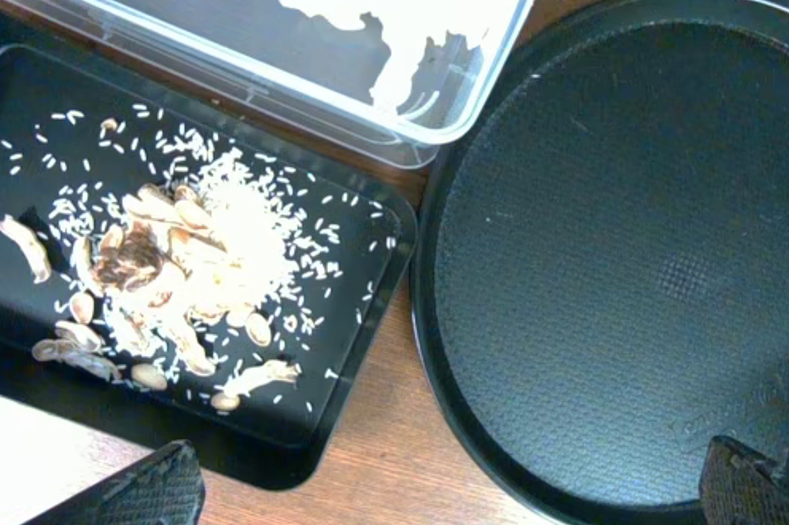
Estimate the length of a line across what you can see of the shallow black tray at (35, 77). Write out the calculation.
True span ≈ 19.4 cm
Edges: (54, 412), (191, 101)
Apparent span = √((191 − 54)² + (412 − 101)²) = 340 px
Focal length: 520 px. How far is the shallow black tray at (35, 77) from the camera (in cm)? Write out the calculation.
Distance from the camera = focal length × true span ÷ apparent span = 520 × 19.4 ÷ 340 = 29.7 cm
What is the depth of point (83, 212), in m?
0.30
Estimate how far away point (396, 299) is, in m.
0.33
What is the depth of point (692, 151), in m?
0.34
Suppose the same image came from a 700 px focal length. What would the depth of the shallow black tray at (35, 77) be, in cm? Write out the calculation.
Distance from the camera = focal length × true span ÷ apparent span = 700 × 19.4 ÷ 340 = 39.9 cm
